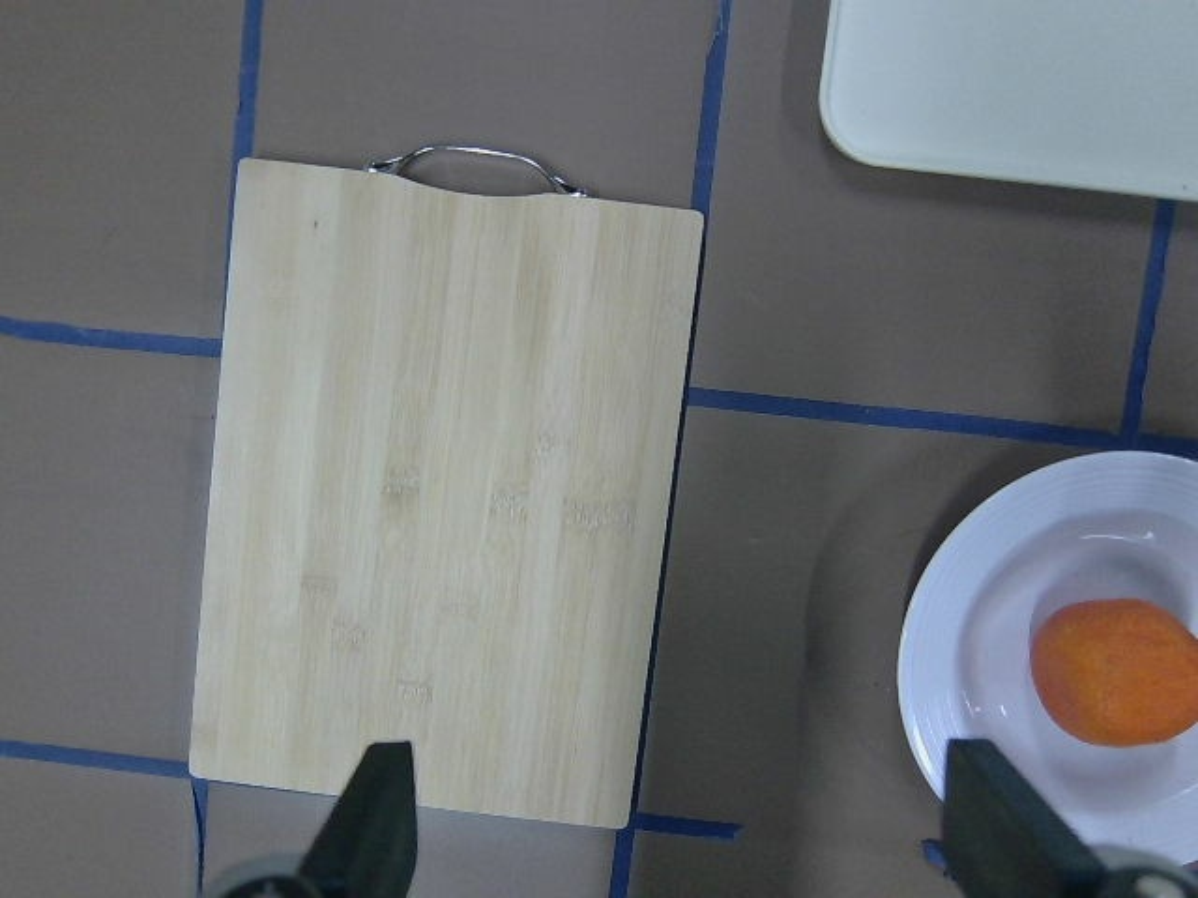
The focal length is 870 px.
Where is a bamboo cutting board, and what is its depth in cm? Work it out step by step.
Position in the image: (455, 365)
Edges: (213, 467), (665, 521)
Size in pixels = sqrt((665 - 213)^2 + (521 - 467)^2) = 455 px
Physical size: about 24.2 cm
Depth = focal length * physical size / size in pixels = 870 * 24.2 / 455 = 46.3 cm
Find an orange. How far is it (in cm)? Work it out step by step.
Position in the image: (1112, 659)
Edges: (1114, 599), (1114, 745)
Size in pixels = 745 - 599 = 146 px
Physical size: about 7.0 cm
Depth = focal length * physical size / size in pixels = 870 * 7.0 / 146 = 41.7 cm
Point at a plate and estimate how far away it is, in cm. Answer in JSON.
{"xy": [1099, 524], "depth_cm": 44.7}
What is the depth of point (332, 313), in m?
0.453
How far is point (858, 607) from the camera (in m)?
0.476
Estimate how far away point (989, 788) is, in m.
0.129
